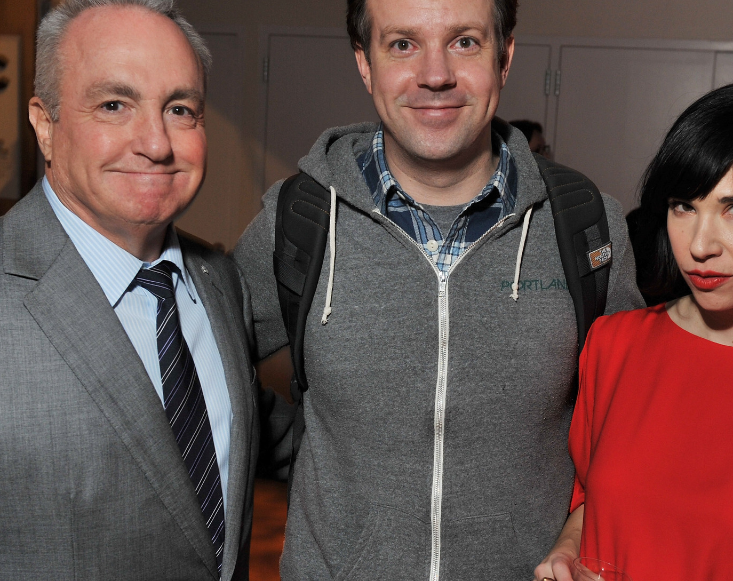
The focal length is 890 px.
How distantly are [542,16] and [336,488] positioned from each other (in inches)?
225

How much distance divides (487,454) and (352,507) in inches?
10.4

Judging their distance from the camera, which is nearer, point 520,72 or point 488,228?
point 488,228

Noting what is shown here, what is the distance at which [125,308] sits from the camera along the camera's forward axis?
1.46m

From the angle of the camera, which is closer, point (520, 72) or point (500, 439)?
point (500, 439)

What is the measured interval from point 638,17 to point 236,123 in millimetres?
3209

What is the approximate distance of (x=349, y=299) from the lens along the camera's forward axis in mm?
1672

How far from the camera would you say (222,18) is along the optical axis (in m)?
7.28

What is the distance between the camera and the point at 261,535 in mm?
4542

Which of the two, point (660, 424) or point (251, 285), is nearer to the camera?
point (660, 424)

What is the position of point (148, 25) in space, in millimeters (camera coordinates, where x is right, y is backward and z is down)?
(-345, -1439, -418)

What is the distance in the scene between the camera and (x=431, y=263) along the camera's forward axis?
1.66 m

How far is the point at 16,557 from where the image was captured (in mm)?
1280

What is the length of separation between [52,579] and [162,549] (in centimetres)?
16

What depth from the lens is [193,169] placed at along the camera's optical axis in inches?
57.8

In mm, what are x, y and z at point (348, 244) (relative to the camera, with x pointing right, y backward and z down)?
(-35, -1711, -88)

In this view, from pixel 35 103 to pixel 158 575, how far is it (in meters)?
0.77

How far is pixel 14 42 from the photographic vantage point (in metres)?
7.58

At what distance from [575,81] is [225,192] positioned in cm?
288

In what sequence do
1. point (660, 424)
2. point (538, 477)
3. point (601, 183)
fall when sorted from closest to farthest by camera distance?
1. point (660, 424)
2. point (538, 477)
3. point (601, 183)

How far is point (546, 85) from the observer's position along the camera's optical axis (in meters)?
6.65

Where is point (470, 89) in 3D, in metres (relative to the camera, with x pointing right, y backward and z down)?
(0.20, -1.68, -0.38)

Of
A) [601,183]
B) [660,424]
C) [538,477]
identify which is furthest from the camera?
[601,183]
